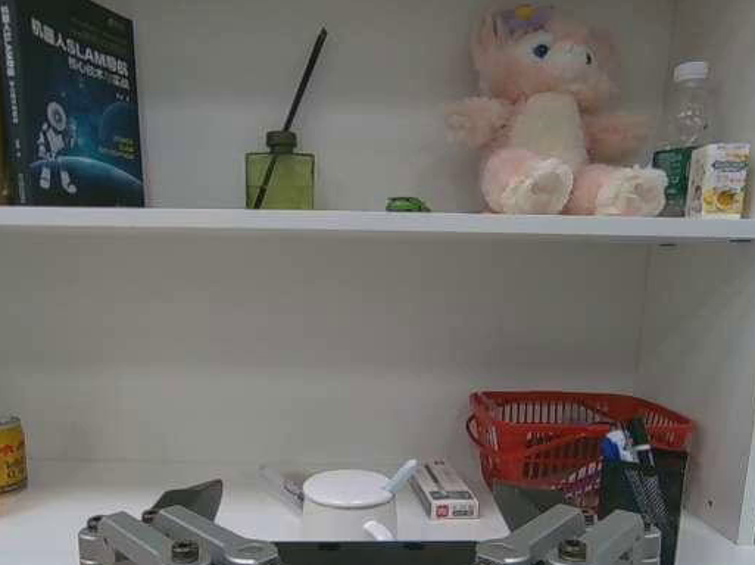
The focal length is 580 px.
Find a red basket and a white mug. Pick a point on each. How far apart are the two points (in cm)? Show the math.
Red basket: pixel (537, 439), depth ≈ 64.7 cm
White mug: pixel (348, 503), depth ≈ 47.1 cm
Difference in the image plane ≈ 22.1 cm
Depth difference = 64.7 - 47.1 = 17.6 cm
Total distance = √(difference in the image plane² + depth difference²) = √(22.1² + 17.6²) = 28.3 cm
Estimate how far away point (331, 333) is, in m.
0.797
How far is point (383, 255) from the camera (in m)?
0.778
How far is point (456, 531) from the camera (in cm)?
62.9
